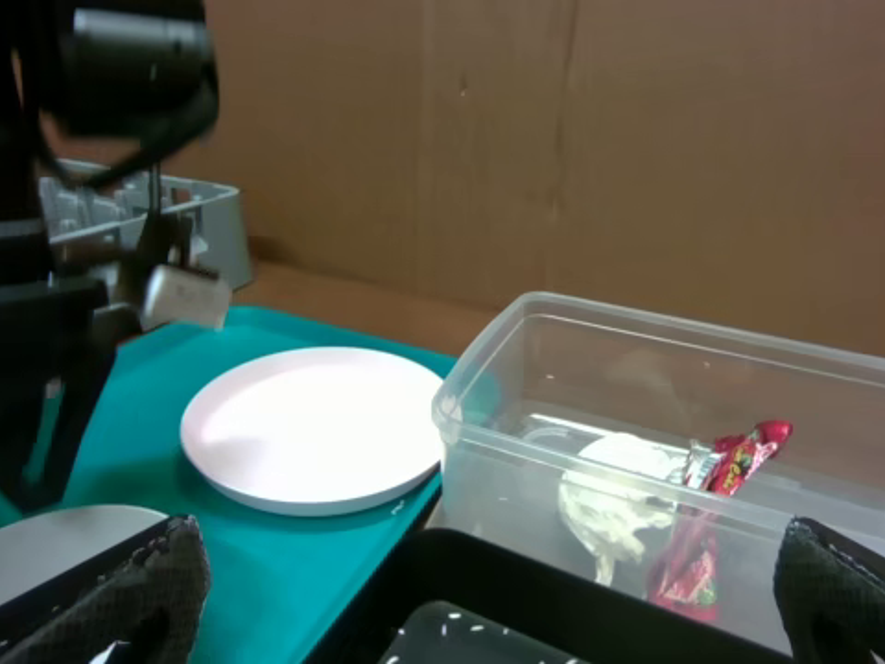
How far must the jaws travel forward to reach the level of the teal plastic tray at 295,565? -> about 16.7 centimetres
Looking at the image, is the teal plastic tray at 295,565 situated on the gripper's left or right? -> left
